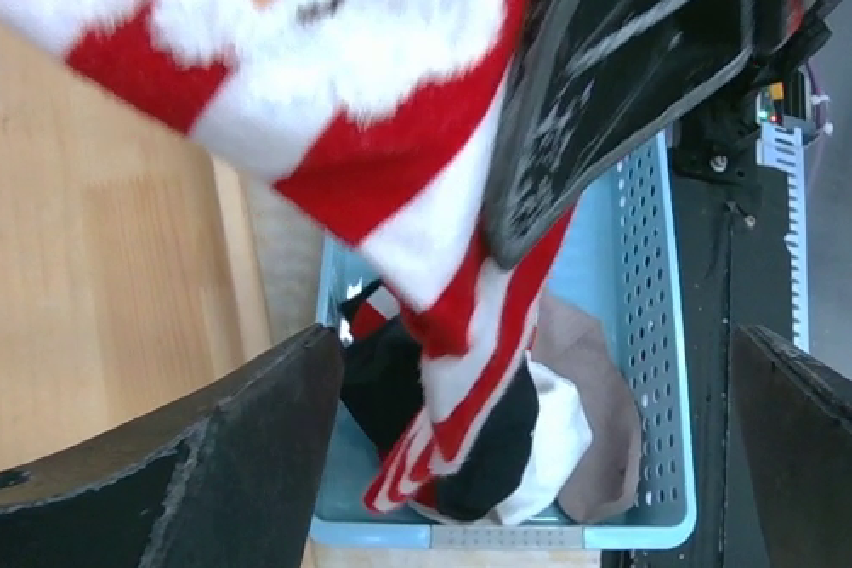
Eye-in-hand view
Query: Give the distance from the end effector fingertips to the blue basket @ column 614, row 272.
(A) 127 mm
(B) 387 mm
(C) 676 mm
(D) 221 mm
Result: B
